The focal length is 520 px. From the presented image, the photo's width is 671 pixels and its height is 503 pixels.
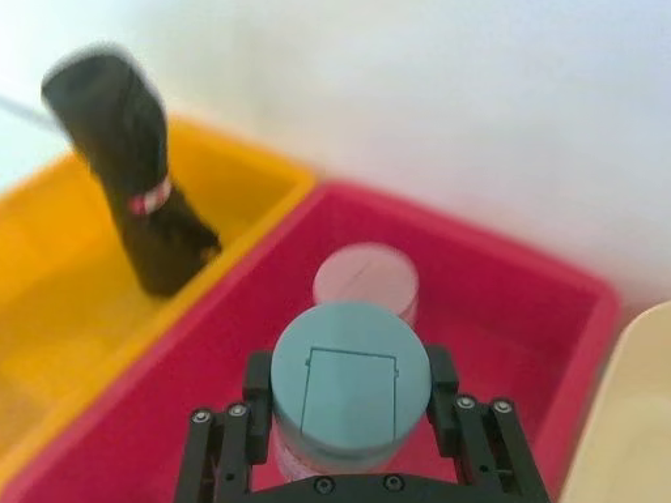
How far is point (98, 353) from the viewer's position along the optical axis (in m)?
0.326

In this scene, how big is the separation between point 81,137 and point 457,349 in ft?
0.773

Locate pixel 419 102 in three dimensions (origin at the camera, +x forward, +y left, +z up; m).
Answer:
(0.273, -0.044, 0.079)

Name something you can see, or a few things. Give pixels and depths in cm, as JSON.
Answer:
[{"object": "bag", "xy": [130, 170], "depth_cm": 26.8}, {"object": "jar", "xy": [342, 380], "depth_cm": 14.8}]

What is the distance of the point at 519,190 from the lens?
27.3 centimetres

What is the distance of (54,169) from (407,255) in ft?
0.811

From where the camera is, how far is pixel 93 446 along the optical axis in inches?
8.69

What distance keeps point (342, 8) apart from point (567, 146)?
13.1 centimetres

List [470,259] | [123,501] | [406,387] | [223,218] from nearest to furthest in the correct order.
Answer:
[406,387], [123,501], [470,259], [223,218]

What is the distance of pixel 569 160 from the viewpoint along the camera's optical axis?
24.7cm

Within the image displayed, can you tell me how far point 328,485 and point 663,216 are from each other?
21.4 cm

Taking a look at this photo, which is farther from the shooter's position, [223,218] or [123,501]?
[223,218]

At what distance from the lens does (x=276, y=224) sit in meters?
0.300

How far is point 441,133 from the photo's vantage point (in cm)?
27.8

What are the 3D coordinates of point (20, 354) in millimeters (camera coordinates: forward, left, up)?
(327, 205, -67)

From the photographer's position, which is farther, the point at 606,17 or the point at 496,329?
the point at 496,329

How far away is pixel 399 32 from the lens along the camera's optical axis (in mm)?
253

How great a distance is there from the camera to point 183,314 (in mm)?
256
